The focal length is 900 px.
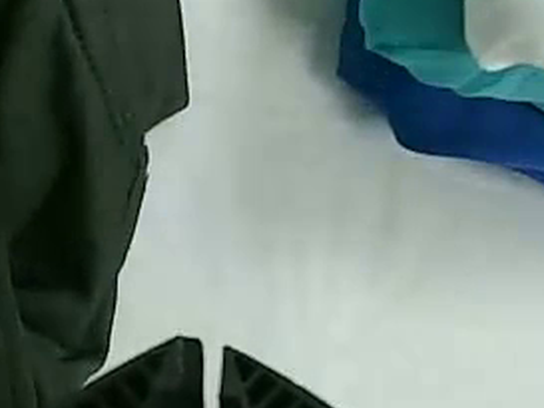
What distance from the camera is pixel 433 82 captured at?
0.553 feet

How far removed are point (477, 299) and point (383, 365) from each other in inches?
1.05

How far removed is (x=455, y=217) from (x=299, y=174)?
0.037 metres

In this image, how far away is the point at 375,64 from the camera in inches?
7.37

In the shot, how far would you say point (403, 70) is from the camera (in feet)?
0.601

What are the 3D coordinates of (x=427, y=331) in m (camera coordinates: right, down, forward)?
(0.035, 0.029, 0.201)

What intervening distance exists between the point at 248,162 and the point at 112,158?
1.21 inches

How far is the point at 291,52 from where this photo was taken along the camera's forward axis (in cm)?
20.1

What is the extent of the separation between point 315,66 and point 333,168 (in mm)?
23

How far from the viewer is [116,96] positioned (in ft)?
0.604

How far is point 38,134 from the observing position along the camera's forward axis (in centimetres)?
17.8

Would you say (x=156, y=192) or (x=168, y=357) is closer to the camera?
(x=168, y=357)

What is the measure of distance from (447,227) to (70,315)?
8.6 cm

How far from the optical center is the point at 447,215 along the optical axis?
0.205m

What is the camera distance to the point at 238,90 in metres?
0.197

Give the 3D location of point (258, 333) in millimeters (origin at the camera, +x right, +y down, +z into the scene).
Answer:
(-3, 28, 193)

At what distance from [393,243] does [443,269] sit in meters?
0.013

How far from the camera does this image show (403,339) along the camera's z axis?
0.655 feet

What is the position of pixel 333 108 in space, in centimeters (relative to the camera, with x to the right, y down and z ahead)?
(1.4, -2.1, 20.1)

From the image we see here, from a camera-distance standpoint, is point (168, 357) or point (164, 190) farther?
point (164, 190)
